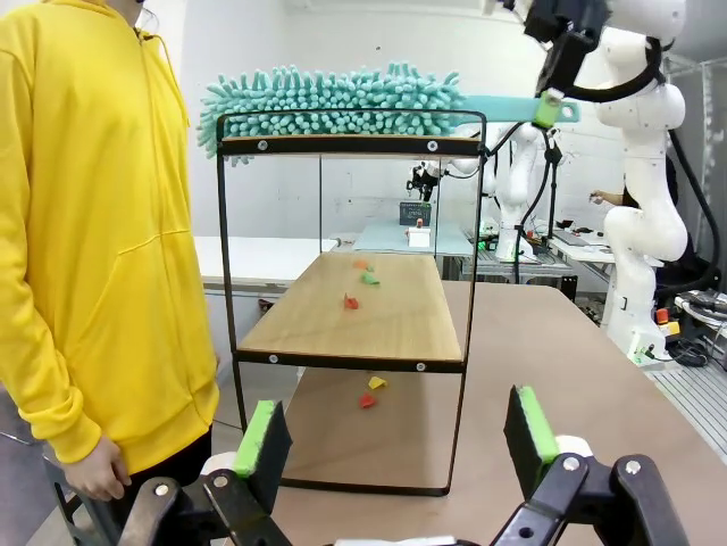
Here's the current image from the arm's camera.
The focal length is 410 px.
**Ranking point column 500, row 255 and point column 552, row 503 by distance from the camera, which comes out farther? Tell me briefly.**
It's point column 500, row 255.

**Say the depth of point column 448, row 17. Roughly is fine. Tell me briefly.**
Roughly 3195 mm from the viewpoint.

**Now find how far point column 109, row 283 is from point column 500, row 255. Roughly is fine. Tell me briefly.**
About 1987 mm.

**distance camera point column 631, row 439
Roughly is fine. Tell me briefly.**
Roughly 438 mm from the viewpoint.

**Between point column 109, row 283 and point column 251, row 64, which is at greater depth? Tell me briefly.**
Point column 251, row 64 is farther.

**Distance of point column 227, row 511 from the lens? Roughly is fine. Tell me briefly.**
That's 86 mm.

